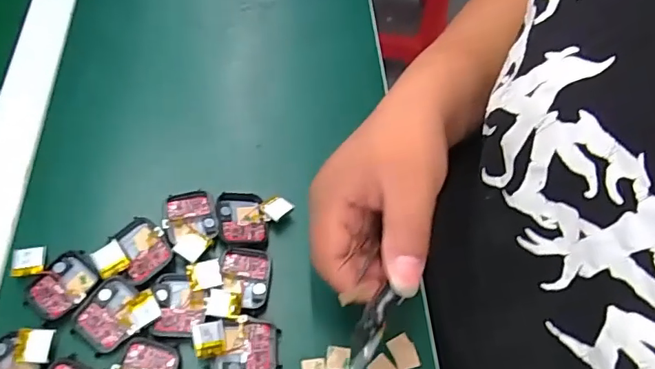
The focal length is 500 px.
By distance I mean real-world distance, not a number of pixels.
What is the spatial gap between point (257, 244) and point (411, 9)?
1.408 metres

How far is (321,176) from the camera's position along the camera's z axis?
30.7cm

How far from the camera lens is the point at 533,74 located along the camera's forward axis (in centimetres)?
27.6

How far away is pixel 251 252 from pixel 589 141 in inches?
8.88

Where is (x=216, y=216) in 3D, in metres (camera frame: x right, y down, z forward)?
(-0.084, 0.024, 0.377)

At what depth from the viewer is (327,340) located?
353mm

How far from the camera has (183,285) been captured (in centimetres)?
35.2

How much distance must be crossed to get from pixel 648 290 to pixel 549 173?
6.9 centimetres

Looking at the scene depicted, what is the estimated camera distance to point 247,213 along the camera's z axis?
38.6 centimetres

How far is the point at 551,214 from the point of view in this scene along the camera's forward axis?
27.0 cm

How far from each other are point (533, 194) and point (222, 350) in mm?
210

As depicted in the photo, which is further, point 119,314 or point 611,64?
point 119,314

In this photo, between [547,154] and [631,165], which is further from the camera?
[547,154]

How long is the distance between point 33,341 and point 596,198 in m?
0.328

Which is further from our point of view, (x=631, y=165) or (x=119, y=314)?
(x=119, y=314)

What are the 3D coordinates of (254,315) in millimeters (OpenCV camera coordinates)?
(-50, 89, 345)

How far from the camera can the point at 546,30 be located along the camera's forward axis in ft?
0.908

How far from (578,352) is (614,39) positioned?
0.155 m

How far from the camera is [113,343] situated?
0.322m

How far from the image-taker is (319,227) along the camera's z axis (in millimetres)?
296

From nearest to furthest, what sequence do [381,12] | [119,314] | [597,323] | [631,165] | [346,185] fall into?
[631,165] → [597,323] → [346,185] → [119,314] → [381,12]

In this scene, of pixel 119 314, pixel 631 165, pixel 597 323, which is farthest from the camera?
pixel 119 314

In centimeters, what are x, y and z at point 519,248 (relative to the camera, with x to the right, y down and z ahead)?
(10.8, 3.6, 29.5)
